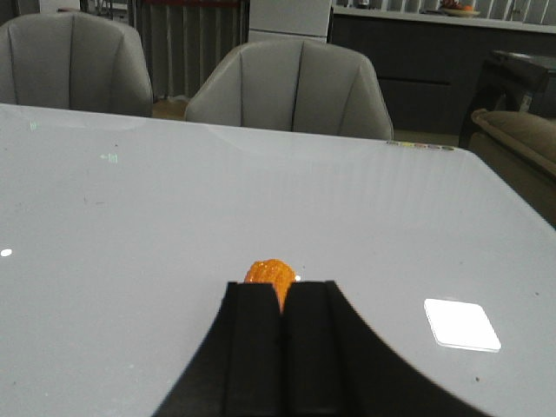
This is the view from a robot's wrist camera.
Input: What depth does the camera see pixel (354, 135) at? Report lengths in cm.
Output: 98.5 centimetres
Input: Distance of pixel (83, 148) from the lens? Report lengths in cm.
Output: 71.8 centimetres
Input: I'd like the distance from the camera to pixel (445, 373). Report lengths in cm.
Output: 34.3 centimetres
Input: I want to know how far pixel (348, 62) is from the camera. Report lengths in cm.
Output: 101.5 centimetres
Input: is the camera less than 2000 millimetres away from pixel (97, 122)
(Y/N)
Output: Y
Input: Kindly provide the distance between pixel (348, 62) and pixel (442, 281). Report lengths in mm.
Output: 693 millimetres
